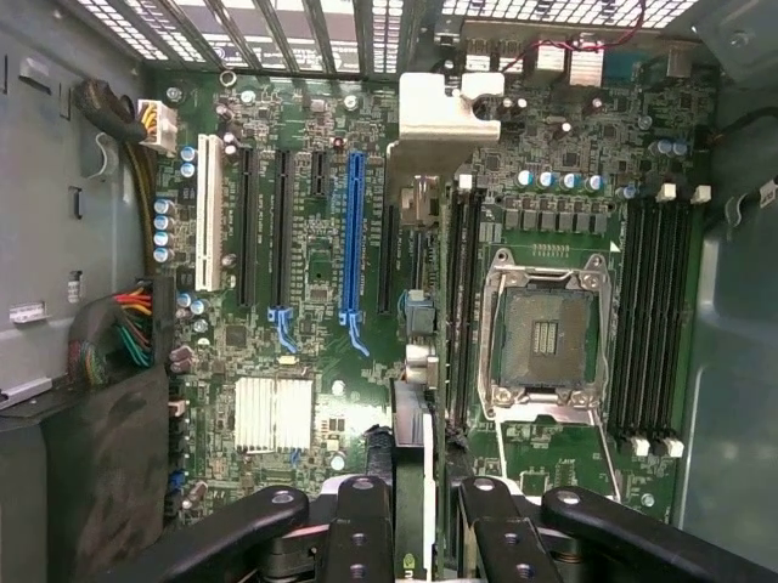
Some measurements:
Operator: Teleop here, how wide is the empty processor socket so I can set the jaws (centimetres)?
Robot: approx. 5.0 cm
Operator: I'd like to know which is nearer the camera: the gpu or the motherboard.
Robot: the gpu
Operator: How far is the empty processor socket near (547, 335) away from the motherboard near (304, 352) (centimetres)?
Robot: approx. 14.4 cm
